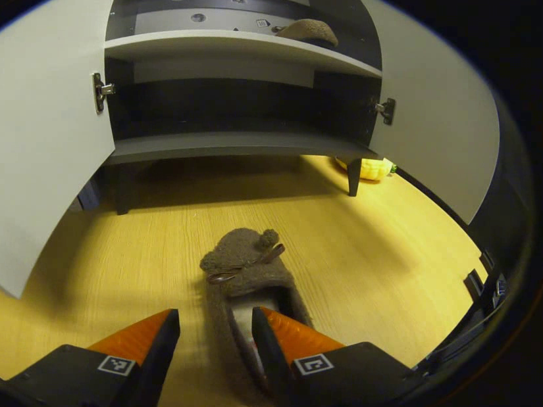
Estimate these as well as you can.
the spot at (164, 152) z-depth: 0.249 meters.
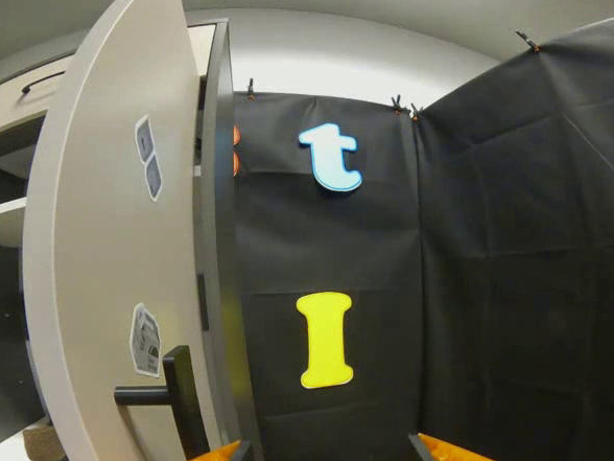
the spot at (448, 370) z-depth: 0.877 meters.
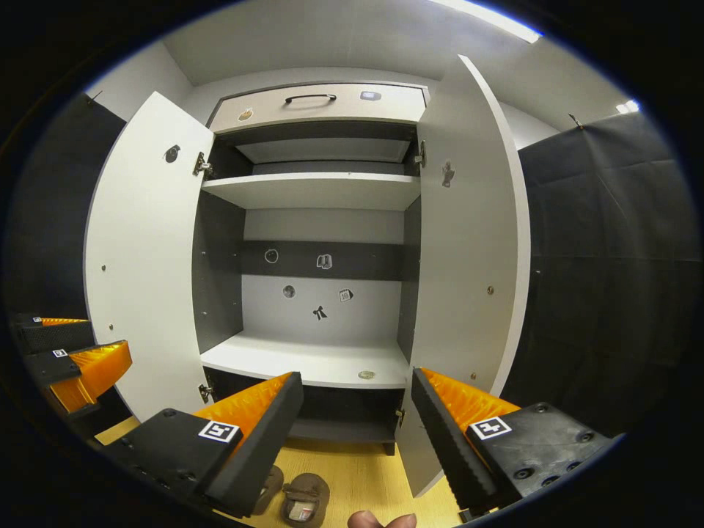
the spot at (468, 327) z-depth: 0.212 meters.
